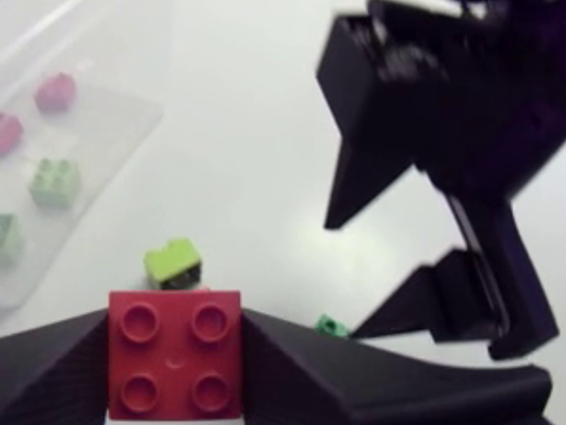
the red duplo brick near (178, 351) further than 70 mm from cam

Yes.

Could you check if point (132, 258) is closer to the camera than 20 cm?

No.

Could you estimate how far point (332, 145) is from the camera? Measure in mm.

It's about 383 mm away.

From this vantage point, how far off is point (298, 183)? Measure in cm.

Approximately 35.1 cm.

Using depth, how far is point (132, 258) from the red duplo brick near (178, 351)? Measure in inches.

Estimated: 8.2 in.

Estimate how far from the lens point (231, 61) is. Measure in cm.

Point (231, 61) sits about 43.5 cm away.

